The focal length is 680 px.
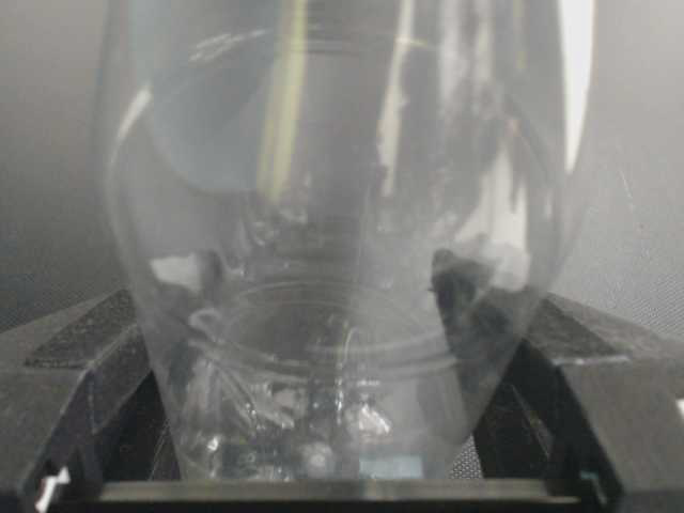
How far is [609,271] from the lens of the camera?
144 mm

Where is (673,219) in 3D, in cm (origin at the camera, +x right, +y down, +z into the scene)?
(7.4, -0.7, 14.6)

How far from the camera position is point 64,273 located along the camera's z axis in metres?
0.132

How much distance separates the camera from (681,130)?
6.04 inches

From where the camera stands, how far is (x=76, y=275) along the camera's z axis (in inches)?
5.20

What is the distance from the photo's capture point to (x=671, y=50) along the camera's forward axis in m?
0.163

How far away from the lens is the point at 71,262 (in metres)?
0.133

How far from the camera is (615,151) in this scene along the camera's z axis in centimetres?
15.5

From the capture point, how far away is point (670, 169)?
15.1 cm

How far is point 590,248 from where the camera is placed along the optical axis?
0.147 metres
